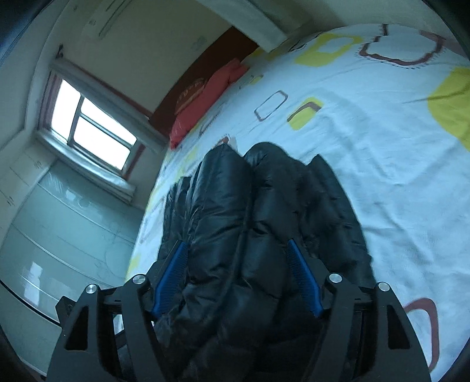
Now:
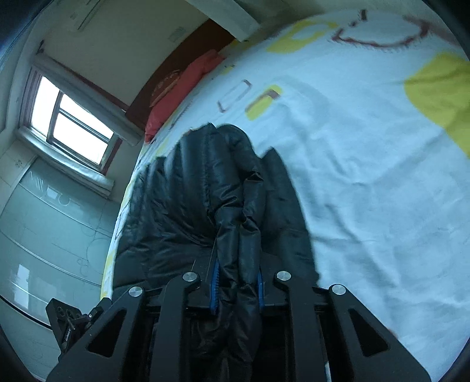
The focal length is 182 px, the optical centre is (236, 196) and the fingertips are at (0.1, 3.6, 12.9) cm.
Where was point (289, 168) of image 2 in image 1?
[337, 173]
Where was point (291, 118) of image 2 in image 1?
[335, 129]
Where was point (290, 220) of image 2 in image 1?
[344, 216]
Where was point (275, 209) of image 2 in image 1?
[329, 208]
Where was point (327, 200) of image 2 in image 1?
[376, 199]
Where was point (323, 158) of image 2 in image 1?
[368, 165]
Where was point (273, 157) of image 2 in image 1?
[320, 164]
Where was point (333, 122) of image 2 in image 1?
[372, 133]
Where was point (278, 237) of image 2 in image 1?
[335, 231]
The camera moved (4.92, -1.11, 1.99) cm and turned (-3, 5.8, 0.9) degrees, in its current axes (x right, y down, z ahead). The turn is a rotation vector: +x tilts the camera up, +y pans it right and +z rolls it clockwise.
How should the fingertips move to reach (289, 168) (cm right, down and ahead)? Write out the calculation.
Same point in image 1: (337, 173)
Lens distortion: too large to triangulate
Depth ≈ 18.6 cm
Right of the camera ≈ 5.6 cm
Down from the camera ≈ -3.0 cm
From the fingertips = (right, down, depth) − fingertips = (5.6, -3.0, 18.6) − (0.1, 3.6, 12.9) = (5.5, -6.6, 5.7) cm
Between the fingers? no
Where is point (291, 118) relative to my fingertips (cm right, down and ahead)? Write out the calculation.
Same point in image 1: (335, 129)
Lens distortion: too large to triangulate
Depth ≈ 21.5 cm
Right of the camera ≈ 7.2 cm
Down from the camera ≈ -10.2 cm
From the fingertips = (right, down, depth) − fingertips = (7.2, -10.2, 21.5) − (0.1, 3.6, 12.9) = (7.1, -13.8, 8.6) cm
Between the fingers? no
